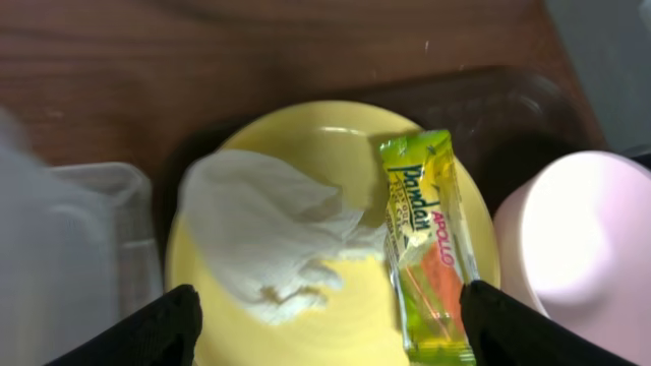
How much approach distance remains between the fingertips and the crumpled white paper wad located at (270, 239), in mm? 77 millimetres
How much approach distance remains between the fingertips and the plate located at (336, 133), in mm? 137 millimetres
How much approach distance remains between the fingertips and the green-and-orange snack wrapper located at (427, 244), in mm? 91 millimetres
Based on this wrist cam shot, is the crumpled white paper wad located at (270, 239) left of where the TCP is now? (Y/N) Y
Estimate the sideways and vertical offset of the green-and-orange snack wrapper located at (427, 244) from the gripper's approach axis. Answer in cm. 6.0 centimetres right, then 4.7 centimetres down
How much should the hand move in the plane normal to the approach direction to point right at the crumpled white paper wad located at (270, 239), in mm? 31 millimetres left, then 34 millimetres down
